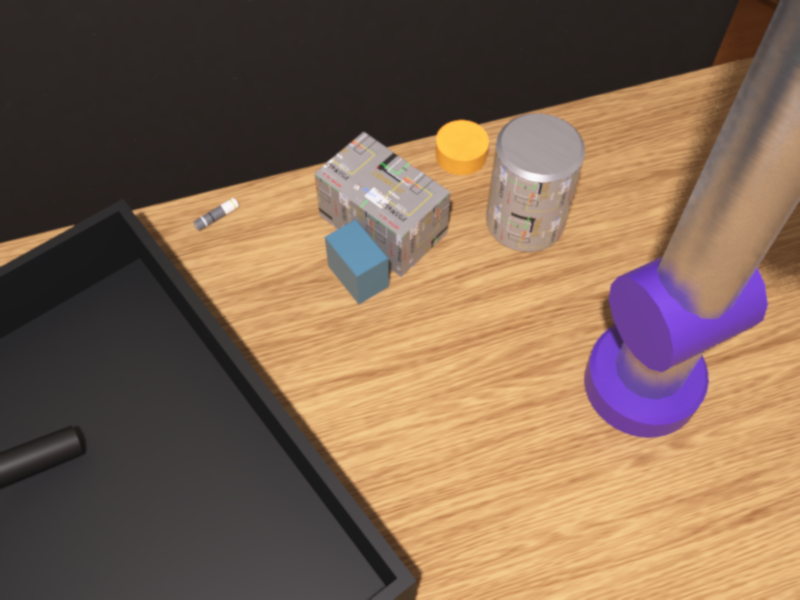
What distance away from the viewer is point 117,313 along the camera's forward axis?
784 millimetres

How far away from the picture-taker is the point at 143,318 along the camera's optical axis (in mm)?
782

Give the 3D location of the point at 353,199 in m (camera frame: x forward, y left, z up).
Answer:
(0.771, 0.040, 0.086)

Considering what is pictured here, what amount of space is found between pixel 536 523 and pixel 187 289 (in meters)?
0.33

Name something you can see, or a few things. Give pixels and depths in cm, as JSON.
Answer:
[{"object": "can", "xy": [533, 181], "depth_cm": 73.0}, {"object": "cylinder", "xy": [461, 147], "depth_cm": 85.7}]

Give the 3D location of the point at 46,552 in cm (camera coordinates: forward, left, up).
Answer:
(67.8, 26.7, -19.1)

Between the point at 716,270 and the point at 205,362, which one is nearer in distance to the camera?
the point at 716,270

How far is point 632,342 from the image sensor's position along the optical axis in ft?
2.12

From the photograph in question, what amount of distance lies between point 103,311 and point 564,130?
1.399 feet

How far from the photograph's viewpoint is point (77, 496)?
0.70m

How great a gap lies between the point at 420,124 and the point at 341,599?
0.85 meters

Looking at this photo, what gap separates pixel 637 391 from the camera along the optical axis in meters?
0.71

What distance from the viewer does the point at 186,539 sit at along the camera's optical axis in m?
0.68

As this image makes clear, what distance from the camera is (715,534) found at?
2.262ft

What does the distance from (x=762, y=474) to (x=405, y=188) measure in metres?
0.37

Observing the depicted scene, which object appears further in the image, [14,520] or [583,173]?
[583,173]

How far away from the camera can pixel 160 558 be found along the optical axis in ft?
2.22

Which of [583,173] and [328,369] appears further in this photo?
[583,173]
